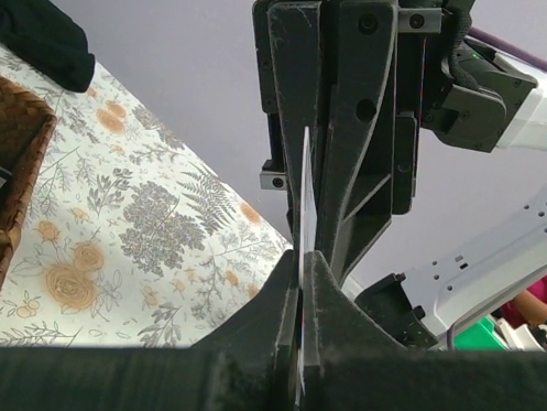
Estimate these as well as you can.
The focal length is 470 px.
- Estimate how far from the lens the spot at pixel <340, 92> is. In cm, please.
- 18.3 centimeters.
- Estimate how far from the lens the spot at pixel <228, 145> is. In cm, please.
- 76.6 centimeters.
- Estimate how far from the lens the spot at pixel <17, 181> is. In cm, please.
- 36.3 centimeters.
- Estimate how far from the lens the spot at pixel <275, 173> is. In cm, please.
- 24.5 centimeters.
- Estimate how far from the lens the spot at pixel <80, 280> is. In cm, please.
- 40.2 centimeters.
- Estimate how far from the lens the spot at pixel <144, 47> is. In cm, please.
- 71.8 centimeters.
